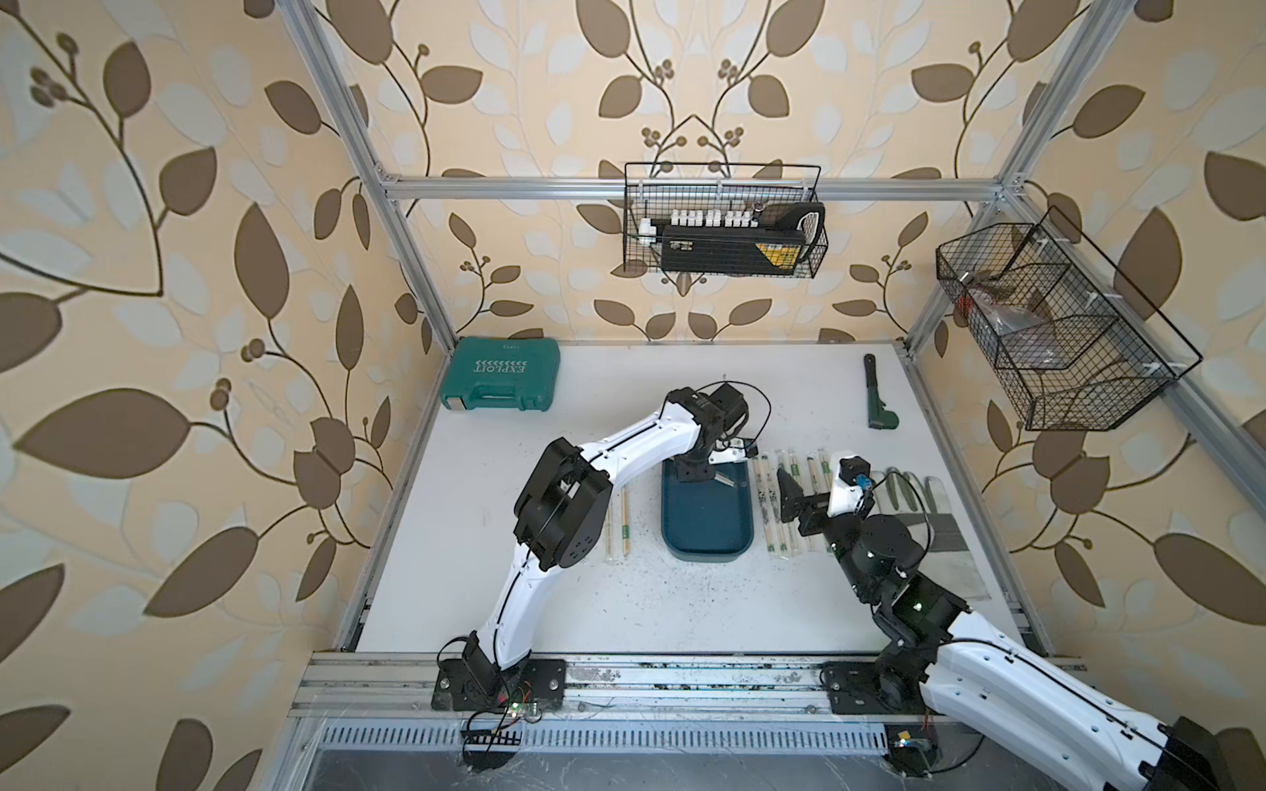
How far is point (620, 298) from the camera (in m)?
1.157
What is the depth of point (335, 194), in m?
0.842
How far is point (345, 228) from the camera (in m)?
0.860
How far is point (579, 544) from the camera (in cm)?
55.7
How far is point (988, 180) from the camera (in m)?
0.925
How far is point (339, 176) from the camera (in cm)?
86.7
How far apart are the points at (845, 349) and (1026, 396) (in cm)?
59.1
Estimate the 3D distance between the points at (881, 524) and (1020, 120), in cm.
78.0
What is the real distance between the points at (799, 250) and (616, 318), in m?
0.495
